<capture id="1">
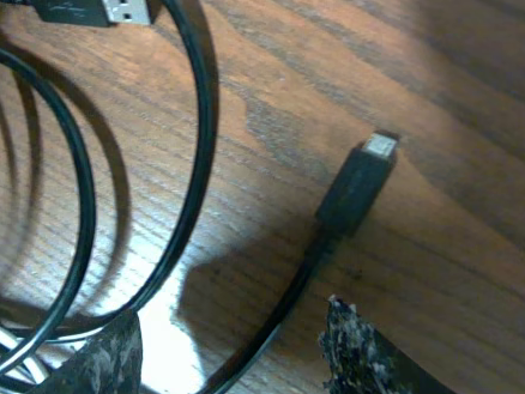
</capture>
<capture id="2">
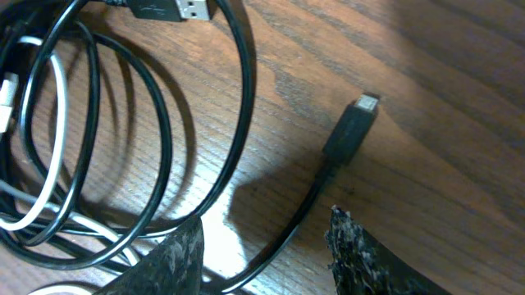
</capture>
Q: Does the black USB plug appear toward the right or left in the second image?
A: right
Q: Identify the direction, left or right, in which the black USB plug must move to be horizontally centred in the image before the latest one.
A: left
